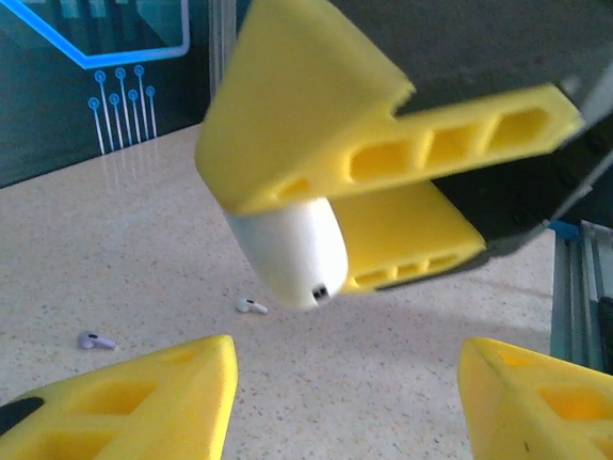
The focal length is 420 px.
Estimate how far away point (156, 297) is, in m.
0.42
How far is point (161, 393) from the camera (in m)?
0.07
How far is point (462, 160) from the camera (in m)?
0.07
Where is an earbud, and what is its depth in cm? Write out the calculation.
Position in the image: (89, 339)
Opposite edges: (77, 339), (112, 340)
Span in the image = √((112 − 77)² + (340 − 339)²) = 35 px
Actual span ≈ 3.0 cm
Distance = focal length × actual span / span in the image = 420 × 3.0 / 35 = 36.0 cm
